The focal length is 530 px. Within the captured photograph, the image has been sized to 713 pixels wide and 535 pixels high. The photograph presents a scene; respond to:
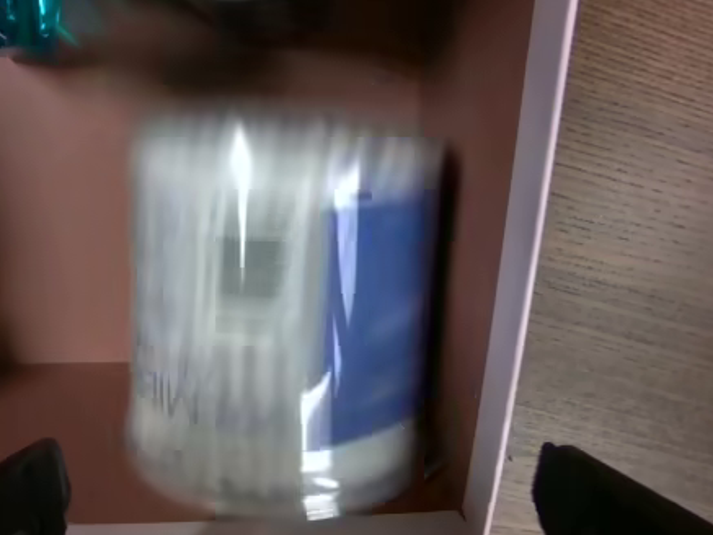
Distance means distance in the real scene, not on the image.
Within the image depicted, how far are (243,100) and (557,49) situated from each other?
0.349 feet

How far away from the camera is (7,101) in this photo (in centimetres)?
15.9

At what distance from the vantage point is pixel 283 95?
17.0cm

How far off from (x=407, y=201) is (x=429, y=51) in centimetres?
7.3

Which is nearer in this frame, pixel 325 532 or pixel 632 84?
pixel 325 532

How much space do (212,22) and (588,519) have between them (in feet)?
0.524

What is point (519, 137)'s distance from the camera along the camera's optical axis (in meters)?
0.096

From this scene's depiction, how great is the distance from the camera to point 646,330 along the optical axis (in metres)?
0.218

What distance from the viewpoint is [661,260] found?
20.8 centimetres

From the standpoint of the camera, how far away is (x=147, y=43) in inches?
6.30

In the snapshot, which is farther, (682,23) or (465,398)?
(682,23)

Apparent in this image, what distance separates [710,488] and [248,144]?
0.264 m

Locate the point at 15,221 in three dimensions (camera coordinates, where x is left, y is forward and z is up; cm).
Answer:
(11.6, 17.1, 1.6)

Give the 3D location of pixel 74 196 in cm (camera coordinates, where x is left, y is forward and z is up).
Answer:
(9.5, 17.1, 2.4)

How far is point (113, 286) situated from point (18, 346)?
44 millimetres

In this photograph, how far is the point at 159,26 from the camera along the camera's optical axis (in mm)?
159

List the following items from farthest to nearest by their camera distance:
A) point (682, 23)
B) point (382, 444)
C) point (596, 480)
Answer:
point (682, 23), point (382, 444), point (596, 480)

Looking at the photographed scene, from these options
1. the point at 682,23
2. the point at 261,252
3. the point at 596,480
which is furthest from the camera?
the point at 682,23

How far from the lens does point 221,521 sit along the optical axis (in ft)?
0.414

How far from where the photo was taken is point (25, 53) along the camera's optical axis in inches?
6.12

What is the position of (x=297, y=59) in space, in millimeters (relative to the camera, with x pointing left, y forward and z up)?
(19, 168, 66)

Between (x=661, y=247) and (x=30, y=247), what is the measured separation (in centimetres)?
22.9

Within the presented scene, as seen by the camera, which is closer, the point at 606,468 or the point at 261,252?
the point at 606,468
